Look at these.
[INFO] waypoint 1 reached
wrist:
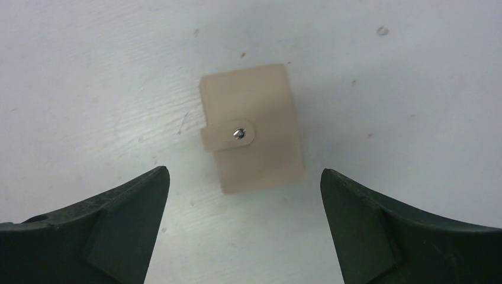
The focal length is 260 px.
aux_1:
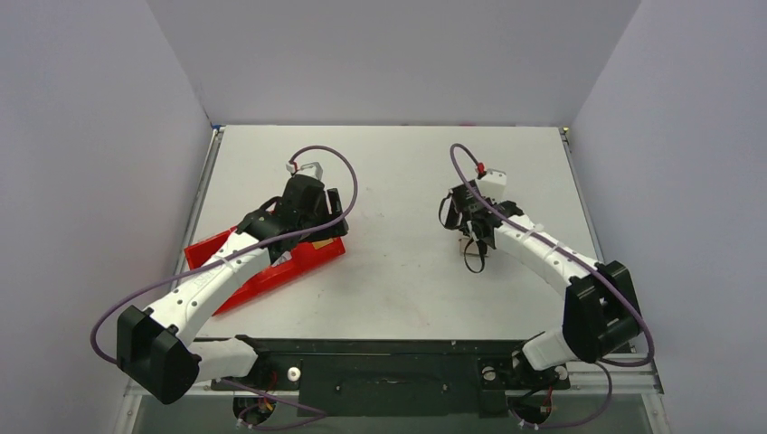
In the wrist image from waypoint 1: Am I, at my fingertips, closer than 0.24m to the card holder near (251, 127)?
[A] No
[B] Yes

B

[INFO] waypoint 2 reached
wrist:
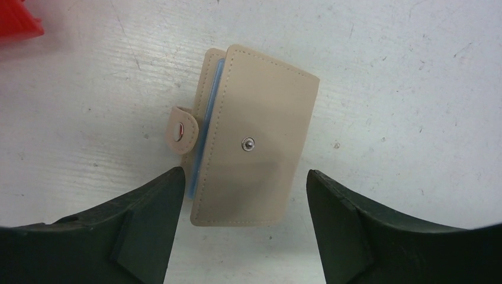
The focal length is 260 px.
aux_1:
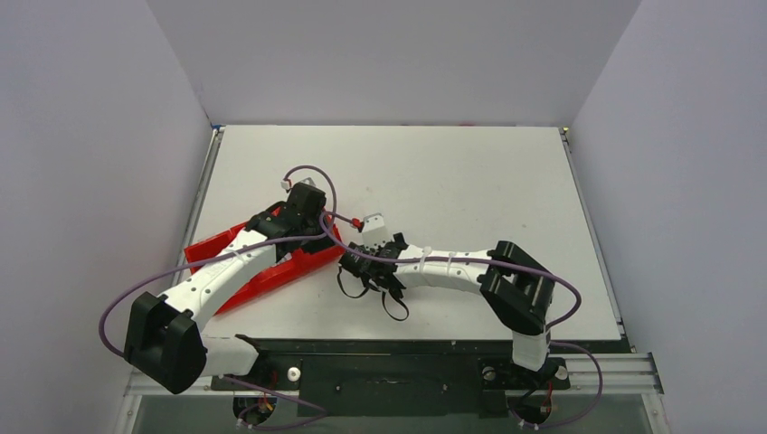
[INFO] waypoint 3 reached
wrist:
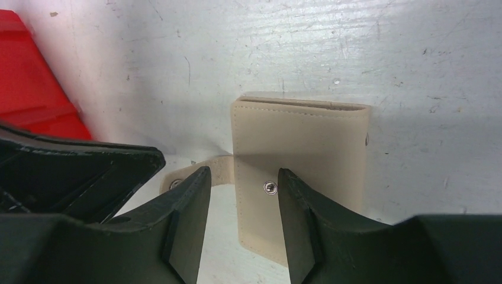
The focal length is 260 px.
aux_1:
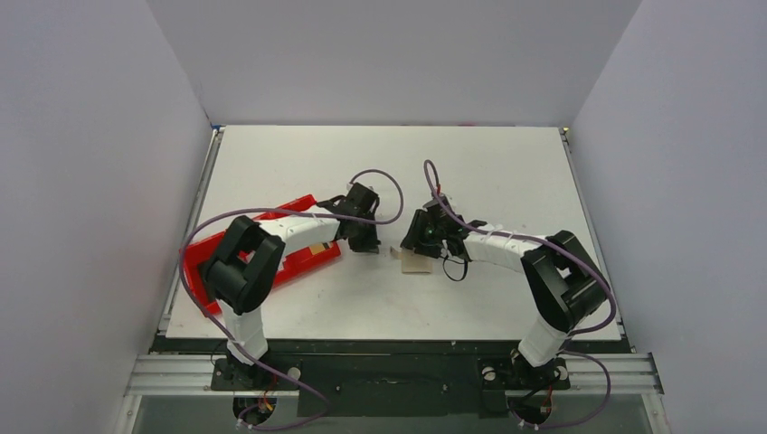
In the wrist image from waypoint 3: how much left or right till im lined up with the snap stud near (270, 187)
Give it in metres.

right 0.016m

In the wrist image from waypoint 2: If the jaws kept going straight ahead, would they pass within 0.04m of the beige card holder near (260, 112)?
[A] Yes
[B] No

A

